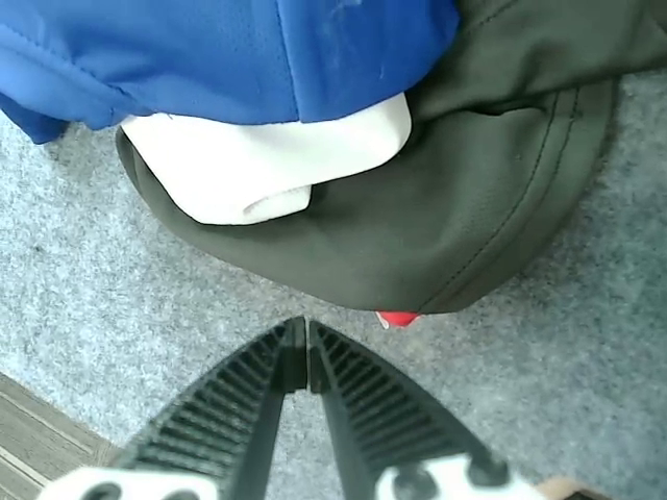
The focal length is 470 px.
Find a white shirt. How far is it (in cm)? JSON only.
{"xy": [262, 157], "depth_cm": 14.8}
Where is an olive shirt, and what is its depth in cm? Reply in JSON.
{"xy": [448, 198], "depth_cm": 15.2}
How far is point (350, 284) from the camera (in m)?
0.157
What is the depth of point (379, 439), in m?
0.087
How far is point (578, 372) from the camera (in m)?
0.174
